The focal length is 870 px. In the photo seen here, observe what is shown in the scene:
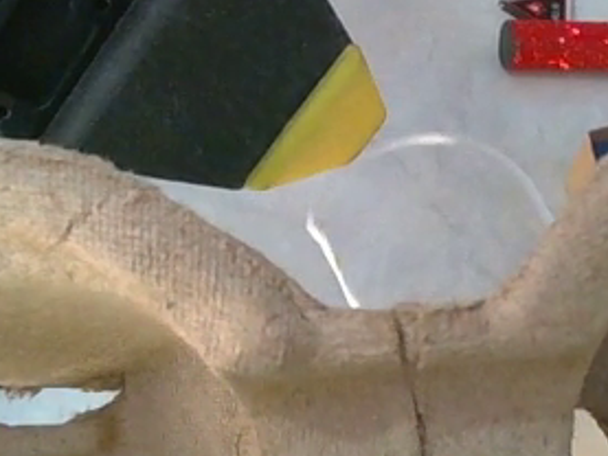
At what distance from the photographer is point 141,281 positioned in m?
0.067

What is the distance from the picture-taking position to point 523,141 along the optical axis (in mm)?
640

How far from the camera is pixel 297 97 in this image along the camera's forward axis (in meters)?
0.159

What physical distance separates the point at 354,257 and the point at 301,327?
20.28 inches

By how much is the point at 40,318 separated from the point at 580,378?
0.050 metres

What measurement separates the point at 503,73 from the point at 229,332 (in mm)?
645

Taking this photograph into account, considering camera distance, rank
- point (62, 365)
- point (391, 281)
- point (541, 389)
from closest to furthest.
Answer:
1. point (541, 389)
2. point (62, 365)
3. point (391, 281)

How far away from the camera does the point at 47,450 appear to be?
0.110 meters

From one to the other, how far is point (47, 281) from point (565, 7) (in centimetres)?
70.5

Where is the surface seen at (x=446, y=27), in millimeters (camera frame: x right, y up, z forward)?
(118, 165, 699)

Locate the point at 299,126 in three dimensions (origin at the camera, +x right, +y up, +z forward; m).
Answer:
(0.000, 0.019, 0.163)

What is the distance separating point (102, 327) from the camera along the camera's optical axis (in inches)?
3.47

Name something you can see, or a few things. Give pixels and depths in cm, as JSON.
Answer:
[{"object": "carrier", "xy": [415, 354], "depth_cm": 6.6}]

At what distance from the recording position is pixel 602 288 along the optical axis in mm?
64

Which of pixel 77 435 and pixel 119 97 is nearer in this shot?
pixel 77 435

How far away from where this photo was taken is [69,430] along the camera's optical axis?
0.357ft

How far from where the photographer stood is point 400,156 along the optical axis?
24.67 inches

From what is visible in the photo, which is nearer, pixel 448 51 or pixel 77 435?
pixel 77 435
